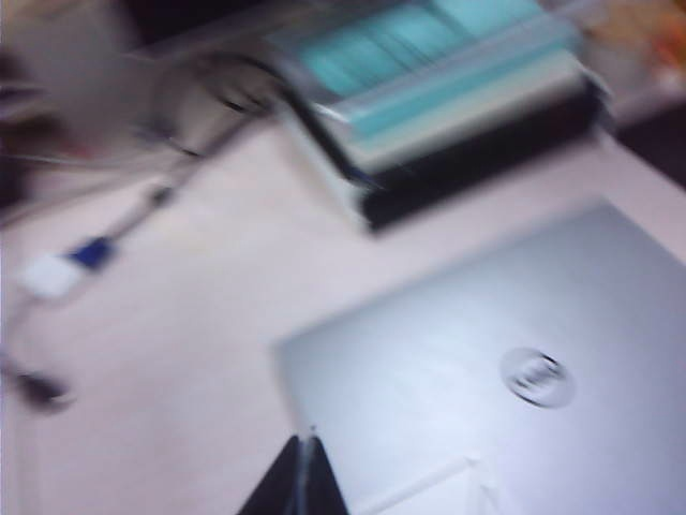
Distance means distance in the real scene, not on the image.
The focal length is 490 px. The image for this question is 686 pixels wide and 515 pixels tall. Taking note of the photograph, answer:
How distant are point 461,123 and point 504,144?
4.8cm

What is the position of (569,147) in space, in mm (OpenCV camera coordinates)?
(225, -115, 506)

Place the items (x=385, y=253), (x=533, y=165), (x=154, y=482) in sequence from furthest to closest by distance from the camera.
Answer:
(x=533, y=165) > (x=385, y=253) > (x=154, y=482)

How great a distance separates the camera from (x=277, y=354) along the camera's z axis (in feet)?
1.297

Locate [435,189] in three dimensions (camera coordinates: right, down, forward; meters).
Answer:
(0.079, -0.066, 0.462)

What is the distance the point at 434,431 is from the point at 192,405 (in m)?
0.184

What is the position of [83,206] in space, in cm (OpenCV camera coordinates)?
(-29.6, -5.7, 53.8)

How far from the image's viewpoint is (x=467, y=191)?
48.2cm

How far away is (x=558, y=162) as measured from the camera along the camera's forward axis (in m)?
0.502

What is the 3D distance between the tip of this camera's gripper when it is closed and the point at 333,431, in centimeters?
25.3

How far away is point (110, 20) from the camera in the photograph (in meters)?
0.332

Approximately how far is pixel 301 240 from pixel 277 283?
0.054 metres

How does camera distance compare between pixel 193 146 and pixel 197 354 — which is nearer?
pixel 197 354

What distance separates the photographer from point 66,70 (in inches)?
19.72

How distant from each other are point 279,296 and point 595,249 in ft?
0.898

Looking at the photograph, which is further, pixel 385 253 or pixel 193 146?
pixel 193 146

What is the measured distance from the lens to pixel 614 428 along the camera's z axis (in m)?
0.320

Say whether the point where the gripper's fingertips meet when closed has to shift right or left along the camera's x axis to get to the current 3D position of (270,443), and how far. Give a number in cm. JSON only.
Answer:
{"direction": "left", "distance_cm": 4.9}

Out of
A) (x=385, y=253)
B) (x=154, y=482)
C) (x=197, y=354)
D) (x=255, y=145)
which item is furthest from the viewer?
(x=255, y=145)

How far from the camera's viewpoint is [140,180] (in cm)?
55.6

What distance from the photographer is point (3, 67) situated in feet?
1.716

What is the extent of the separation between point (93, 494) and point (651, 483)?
0.366 meters

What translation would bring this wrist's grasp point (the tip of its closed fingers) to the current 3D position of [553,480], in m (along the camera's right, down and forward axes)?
(0.135, 0.100, 0.210)

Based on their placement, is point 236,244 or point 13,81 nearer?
point 236,244

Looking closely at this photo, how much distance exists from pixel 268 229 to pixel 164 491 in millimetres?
246

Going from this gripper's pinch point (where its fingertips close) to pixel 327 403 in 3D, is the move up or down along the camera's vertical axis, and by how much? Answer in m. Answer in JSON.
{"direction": "down", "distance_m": 0.066}

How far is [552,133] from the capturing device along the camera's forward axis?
490mm
